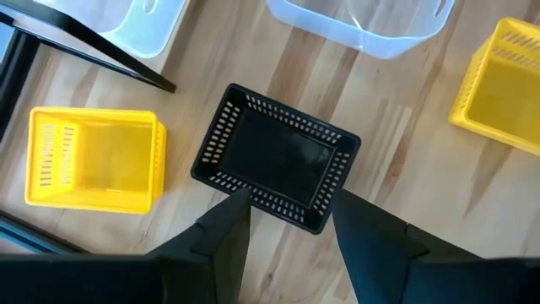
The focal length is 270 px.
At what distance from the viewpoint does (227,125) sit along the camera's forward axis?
333 mm

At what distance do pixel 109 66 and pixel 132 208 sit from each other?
19.8 centimetres

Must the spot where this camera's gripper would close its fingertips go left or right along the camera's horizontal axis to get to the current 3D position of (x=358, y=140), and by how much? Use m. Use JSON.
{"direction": "right", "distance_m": 0.081}

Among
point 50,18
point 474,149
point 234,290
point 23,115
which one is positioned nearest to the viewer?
point 234,290

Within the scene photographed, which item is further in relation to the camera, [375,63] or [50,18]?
[375,63]

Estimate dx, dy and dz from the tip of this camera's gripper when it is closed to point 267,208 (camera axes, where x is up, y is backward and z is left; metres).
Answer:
(-0.045, -0.218, 0.016)

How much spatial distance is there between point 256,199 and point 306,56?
7.59 inches

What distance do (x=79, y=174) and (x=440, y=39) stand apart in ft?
1.658

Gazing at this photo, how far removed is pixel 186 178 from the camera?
1.195 feet

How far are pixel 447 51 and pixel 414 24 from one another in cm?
5.3

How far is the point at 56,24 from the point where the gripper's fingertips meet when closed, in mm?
201

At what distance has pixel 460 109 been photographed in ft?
1.007

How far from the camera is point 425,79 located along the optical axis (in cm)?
34.0

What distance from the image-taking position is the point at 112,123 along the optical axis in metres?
0.366

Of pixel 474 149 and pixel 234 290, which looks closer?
pixel 234 290

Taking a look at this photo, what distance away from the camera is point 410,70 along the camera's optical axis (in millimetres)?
341

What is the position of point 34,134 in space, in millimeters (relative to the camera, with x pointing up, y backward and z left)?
(24, -323, 284)

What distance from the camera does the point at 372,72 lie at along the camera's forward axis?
0.345 metres

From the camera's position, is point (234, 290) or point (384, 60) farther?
point (384, 60)

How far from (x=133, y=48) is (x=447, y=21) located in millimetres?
386

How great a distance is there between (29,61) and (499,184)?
65.0 cm

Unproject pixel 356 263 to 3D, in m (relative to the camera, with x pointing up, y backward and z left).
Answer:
(-0.034, -0.084, -0.026)

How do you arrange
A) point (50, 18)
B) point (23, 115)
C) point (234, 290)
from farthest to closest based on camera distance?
point (23, 115) > point (50, 18) > point (234, 290)

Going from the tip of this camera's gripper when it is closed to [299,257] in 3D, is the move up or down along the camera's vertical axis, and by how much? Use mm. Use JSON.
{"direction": "down", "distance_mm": 116}

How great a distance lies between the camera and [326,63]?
0.348 metres

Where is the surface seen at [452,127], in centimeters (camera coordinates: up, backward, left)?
(3.4, -33.9, -22.6)

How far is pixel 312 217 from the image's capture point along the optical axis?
12.97 inches
